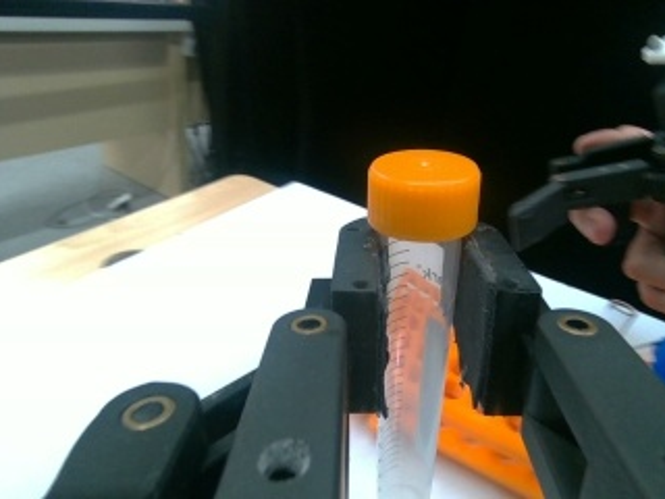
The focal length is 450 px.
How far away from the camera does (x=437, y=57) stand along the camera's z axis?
3.471ft

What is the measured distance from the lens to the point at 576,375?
0.06 m

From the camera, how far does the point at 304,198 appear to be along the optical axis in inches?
23.20

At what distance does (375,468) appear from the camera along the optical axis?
11.03 inches

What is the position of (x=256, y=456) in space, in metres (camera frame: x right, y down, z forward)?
(-0.008, 0.022, 0.049)

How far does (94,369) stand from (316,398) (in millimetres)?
325

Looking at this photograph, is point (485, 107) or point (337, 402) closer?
point (337, 402)

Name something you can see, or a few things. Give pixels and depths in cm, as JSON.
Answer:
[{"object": "tube", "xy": [422, 312], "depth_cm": 9.2}]

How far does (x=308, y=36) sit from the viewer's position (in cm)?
128.2

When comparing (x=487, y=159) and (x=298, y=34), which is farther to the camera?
(x=298, y=34)

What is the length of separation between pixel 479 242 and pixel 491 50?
103.7 cm

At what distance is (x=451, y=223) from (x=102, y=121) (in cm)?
176.0

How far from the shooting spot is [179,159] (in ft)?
6.00

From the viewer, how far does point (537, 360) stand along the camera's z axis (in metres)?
0.07

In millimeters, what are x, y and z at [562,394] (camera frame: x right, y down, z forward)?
(32, 20, 61)

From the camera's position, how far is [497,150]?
1.03 meters

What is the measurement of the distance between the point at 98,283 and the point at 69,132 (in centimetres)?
134.8

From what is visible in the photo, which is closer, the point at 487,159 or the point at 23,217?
the point at 487,159
